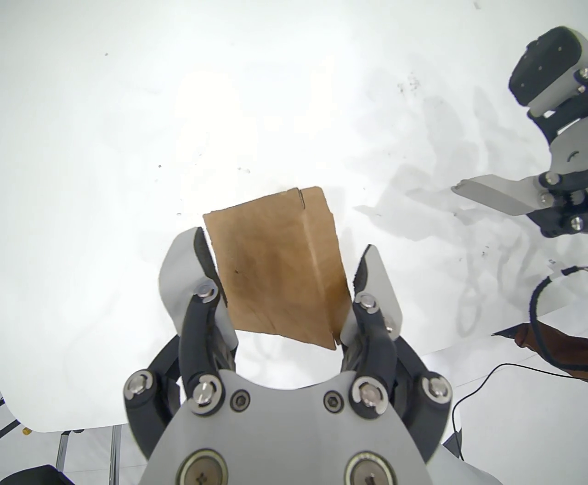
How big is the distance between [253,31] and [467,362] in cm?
131.1

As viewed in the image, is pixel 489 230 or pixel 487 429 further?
pixel 487 429

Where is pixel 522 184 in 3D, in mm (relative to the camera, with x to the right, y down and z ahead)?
(143, -38, 122)

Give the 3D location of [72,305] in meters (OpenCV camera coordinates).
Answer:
(-0.241, 0.065, 0.234)

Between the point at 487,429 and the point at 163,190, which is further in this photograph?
the point at 487,429

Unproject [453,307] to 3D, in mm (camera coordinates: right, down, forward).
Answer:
(182, 65, 232)

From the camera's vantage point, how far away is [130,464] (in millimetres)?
942

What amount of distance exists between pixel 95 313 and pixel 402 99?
1.316 ft

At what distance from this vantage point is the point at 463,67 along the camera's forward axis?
214 mm

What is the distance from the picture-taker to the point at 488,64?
21.3 cm

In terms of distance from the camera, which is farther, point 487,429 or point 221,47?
point 487,429

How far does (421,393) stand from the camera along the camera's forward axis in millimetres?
67

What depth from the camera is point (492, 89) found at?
0.707 ft

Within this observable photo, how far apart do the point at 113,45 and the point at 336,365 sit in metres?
0.42

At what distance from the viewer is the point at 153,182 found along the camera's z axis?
0.734ft

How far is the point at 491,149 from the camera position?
0.724ft

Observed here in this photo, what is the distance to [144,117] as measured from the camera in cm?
21.9

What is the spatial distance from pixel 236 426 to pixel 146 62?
1.037 feet

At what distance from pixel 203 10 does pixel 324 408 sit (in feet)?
1.12

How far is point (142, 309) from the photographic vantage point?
0.767ft

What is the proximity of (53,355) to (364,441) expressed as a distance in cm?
35.9
